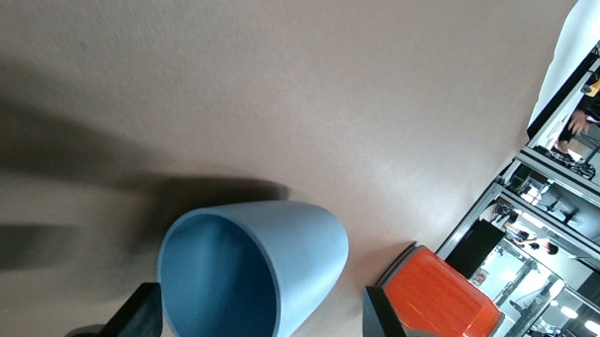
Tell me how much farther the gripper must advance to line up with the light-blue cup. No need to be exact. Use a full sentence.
Projected onto the approach axis, the distance from the fingertips to the light-blue cup comes to 72 millimetres.

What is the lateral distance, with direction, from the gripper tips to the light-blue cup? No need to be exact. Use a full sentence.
The lateral offset of the light-blue cup from the gripper fingertips is 14 millimetres to the left.

